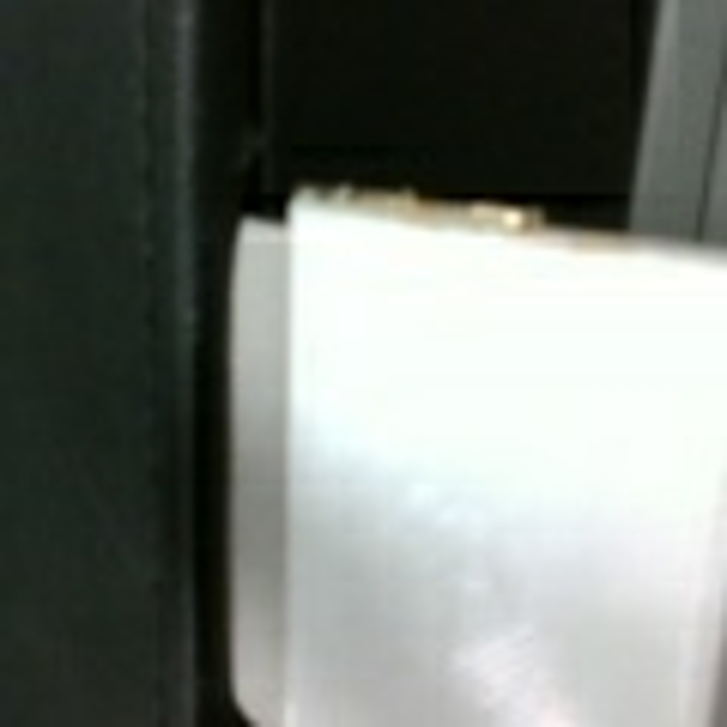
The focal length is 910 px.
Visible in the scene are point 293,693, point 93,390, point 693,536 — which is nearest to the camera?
point 693,536

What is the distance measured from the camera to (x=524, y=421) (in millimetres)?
46

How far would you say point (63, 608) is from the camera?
0.348ft

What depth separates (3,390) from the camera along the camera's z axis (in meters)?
0.12

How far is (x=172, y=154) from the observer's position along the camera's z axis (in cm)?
6.5

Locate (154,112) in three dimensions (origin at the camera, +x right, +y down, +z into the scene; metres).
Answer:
(-0.017, -0.020, 0.066)

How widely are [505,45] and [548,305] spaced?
0.04 meters

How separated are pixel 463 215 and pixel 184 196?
0.03 meters

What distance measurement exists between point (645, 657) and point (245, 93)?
0.147 ft

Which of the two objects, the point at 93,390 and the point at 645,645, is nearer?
the point at 645,645

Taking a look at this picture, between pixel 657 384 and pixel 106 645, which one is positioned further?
pixel 106 645

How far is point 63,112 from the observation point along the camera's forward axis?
81 mm

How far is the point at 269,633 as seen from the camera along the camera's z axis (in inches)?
2.82

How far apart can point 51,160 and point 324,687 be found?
5.5 cm

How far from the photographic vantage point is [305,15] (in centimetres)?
6.5

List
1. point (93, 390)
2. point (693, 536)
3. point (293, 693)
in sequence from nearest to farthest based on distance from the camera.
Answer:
1. point (693, 536)
2. point (293, 693)
3. point (93, 390)

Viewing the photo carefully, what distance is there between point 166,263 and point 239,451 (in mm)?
15

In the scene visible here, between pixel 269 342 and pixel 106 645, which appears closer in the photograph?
pixel 269 342

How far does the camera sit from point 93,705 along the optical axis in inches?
3.94

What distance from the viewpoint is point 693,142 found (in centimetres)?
8.6

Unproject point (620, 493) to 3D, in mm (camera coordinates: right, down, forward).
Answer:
(11, 5, 43)

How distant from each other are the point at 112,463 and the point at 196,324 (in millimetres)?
23

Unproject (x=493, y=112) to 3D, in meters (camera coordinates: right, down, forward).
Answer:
(0.008, -0.023, 0.074)
